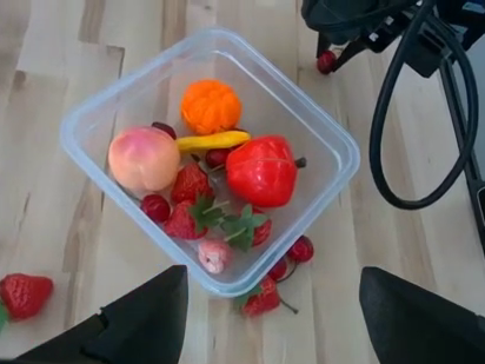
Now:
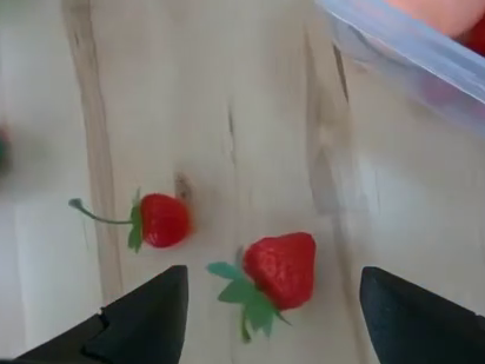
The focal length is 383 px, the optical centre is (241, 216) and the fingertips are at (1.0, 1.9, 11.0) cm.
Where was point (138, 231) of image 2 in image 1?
out of view
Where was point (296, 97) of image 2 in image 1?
[72, 200]
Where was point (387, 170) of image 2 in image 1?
[117, 254]
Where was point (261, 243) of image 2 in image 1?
[15, 276]
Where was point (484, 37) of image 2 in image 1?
[172, 193]
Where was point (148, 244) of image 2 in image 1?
out of view
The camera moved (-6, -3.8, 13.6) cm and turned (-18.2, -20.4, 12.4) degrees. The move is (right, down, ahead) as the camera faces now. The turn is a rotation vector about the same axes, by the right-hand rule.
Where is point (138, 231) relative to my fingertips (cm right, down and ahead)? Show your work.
In image 1: out of view, so can't triangulate
Estimated depth: about 17.1 cm
Right of the camera = (x - centre x) * depth / focal length = (138 - 241) * 17.1 / 383 = -4.6 cm
Down from the camera = (y - centre y) * depth / focal length = (231 - 216) * 17.1 / 383 = 0.7 cm
Offset = (right, down, depth) - fingertips = (-4.6, 0.7, 17.1) - (1.0, 1.9, 11.0) = (-5.6, -1.2, 6.1) cm
If I closed now, would that point be between the fingertips? no
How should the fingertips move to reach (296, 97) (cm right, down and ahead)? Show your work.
In image 1: (72, 200)
Lens distortion: small
With the camera's turn undone = (72, 200) rotated by (18.2, 20.4, -12.4) degrees = (201, 101)
Disparity in x = 201 - 296 = -95 px
Pixels from centre = 201 - 241 = -40 px
Depth = (focal length * move right - pixels from centre * move ahead) / disparity = (383 * (-6) - (-40) * 13.6) / (-95) = (-2298 - (-544)) / (-95) = -1754 / (-95) = 18.5 cm
Right of the camera = (x - centre x) * depth / focal length = (296 - 241) * 18.5 / 383 = 2.7 cm
Down from the camera = (y - centre y) * depth / focal length = (97 - 216) * 18.5 / 383 = -5.7 cm
Offset = (right, down, depth) - fingertips = (2.7, -5.7, 18.5) - (1.0, 1.9, 11.0) = (1.7, -7.6, 7.5) cm
If I closed now, would that point be between the fingertips? no
